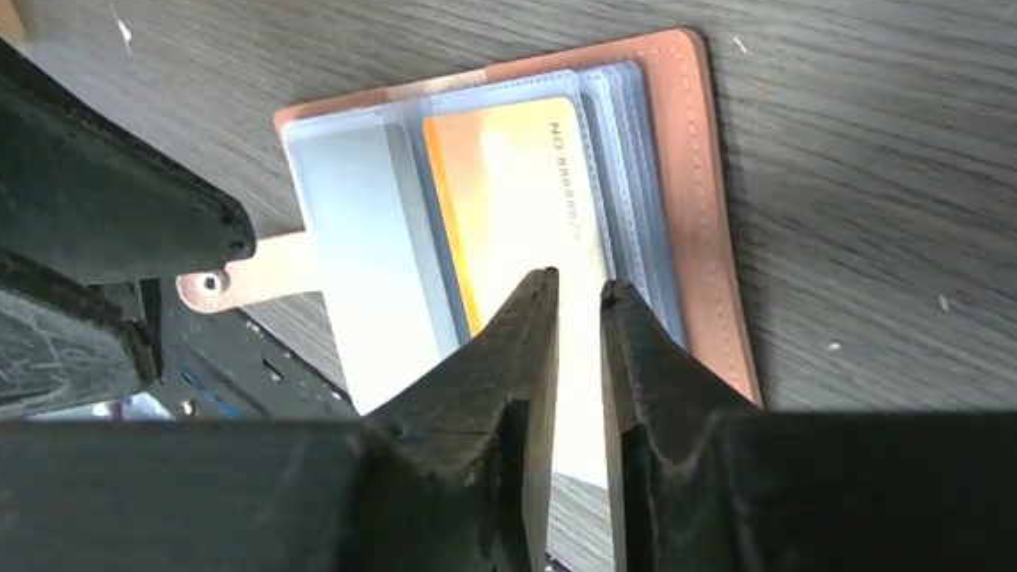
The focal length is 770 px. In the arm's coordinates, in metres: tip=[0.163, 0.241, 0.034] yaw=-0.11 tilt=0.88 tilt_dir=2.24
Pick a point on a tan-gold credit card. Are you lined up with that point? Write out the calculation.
Tan-gold credit card: at (510, 166)
Spot straight below the gripper: (650, 256)
Offset right in the image ≈ -0.028 m
Offset up in the image ≈ 0.018 m
Image right, in the arm's axes = (cos(yaw), sin(yaw)) = (cos(-0.11), sin(-0.11)) = (0.994, -0.110)
Image up, in the arm's axes = (-sin(yaw), cos(yaw)) = (0.110, 0.994)
Move = offset right × image right + offset up × image up = -0.028 × (0.994, -0.110) + 0.018 × (0.110, 0.994) = (-0.026, 0.021) m
Goal = tip + move = (0.163, 0.241) + (-0.026, 0.021) = (0.137, 0.262) m
Length of the move = √((-0.026)² + 0.021²) = 0.033 m
Lined up (within 0.02 m)? 0.033 ≥ 0.02, so no
